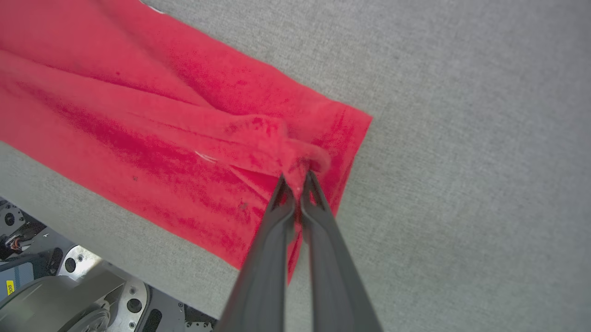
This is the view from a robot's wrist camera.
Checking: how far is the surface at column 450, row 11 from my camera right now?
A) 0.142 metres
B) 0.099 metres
A
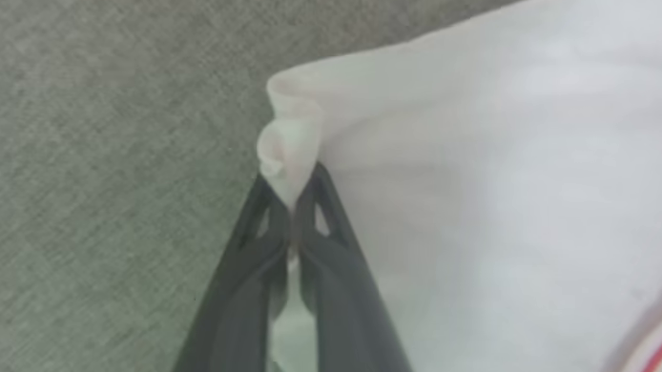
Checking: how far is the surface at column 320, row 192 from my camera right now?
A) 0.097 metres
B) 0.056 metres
A
